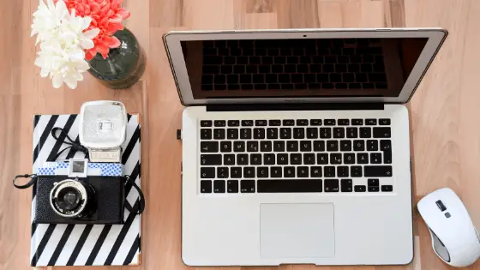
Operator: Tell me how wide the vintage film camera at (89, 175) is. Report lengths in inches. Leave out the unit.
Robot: 4.5
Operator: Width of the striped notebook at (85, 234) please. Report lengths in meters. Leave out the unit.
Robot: 0.153
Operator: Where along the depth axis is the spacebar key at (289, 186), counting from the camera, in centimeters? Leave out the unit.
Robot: 108.9
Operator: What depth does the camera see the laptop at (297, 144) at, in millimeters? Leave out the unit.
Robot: 1089
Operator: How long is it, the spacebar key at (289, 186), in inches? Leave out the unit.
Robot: 3.5
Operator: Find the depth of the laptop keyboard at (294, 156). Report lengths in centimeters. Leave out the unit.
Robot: 108.8
